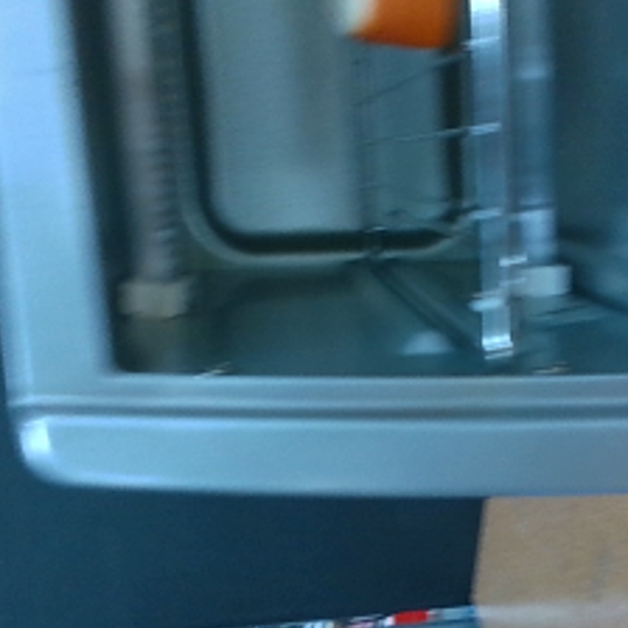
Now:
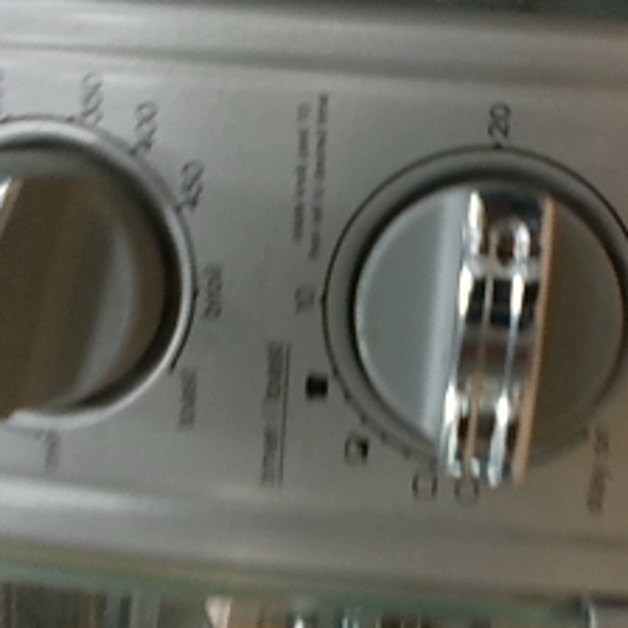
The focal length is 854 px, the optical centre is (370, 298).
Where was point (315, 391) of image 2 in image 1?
out of view
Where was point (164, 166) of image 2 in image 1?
out of view
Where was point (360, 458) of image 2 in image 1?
out of view
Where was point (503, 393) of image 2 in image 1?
out of view
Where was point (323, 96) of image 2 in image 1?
out of view
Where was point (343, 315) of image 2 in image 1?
out of view
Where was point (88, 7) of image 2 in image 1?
out of view
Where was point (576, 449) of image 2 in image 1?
out of view
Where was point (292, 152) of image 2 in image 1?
out of view
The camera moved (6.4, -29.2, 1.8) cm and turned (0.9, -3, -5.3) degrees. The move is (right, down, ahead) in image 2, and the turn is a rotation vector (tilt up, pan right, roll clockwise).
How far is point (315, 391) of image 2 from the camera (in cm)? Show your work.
In image 1: out of view, so can't triangulate
Depth by eye ≈ 11.8 cm
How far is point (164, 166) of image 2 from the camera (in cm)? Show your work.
In image 1: out of view, so can't triangulate
Depth by eye ≈ 11.5 cm
